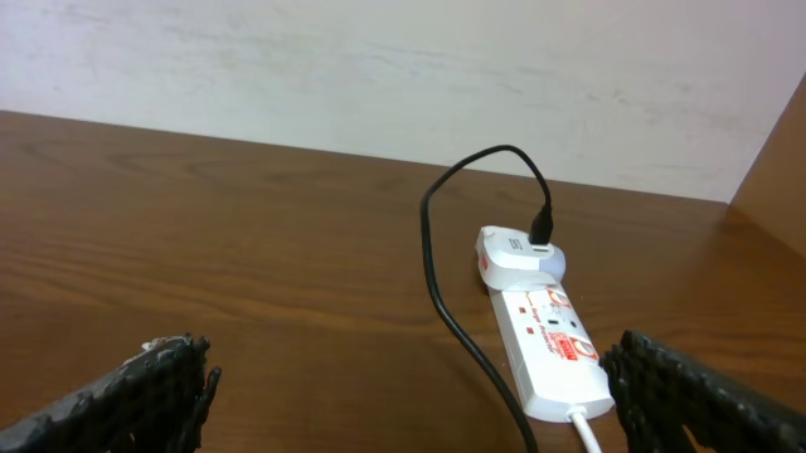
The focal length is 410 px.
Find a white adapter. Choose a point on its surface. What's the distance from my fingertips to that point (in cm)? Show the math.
Where the fingertips would meet: pixel (398, 374), depth ≈ 9.5 cm
White adapter: pixel (561, 378), depth ≈ 27.2 cm
Forward = object depth − fingertip depth = 27.2 − 9.5 = 17.7 cm
Right of the fingertips ≈ 10.8 cm
Down from the fingertips ≈ 6.8 cm
Distance = √(forward² + right² + down²) = √(17.7² + 10.8² + 6.8²) = 21.8 cm
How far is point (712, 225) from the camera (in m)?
0.560
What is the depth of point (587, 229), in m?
0.508
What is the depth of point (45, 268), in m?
0.334
